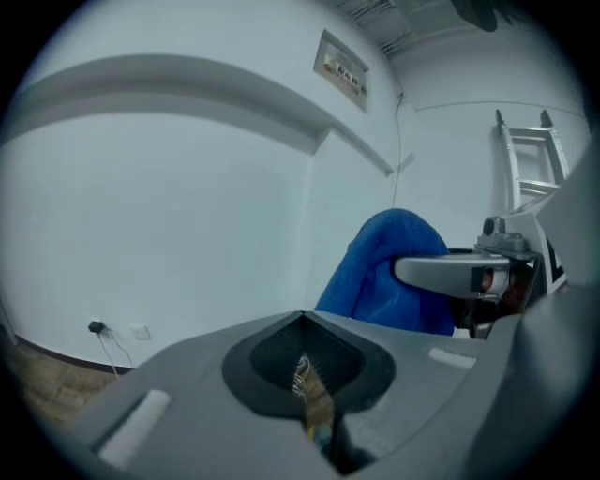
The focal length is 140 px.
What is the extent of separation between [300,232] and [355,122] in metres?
0.701

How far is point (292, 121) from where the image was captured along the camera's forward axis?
1.983ft

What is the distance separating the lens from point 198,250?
53.0cm

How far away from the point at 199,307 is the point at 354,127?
4.060 ft

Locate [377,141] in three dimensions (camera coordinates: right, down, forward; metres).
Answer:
(0.500, -0.652, 0.752)

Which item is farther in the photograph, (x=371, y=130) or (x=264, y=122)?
(x=371, y=130)

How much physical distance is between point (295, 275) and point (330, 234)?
31.5 cm

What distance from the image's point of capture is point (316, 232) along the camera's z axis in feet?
2.380

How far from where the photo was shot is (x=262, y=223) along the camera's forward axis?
66.4 centimetres

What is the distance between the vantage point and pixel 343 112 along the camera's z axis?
564mm

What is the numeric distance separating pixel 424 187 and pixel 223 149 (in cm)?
127.1

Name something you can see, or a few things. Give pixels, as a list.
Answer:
- metal ladder [529, 158]
- cloth [390, 268]

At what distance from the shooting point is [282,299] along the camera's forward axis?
0.823 metres

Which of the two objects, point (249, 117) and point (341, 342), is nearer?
point (341, 342)

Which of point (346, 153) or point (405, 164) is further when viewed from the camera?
point (405, 164)

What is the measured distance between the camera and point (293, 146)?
648 mm

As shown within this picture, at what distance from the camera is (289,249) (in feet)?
2.555

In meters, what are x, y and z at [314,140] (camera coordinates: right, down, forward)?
(0.075, -0.563, 0.697)
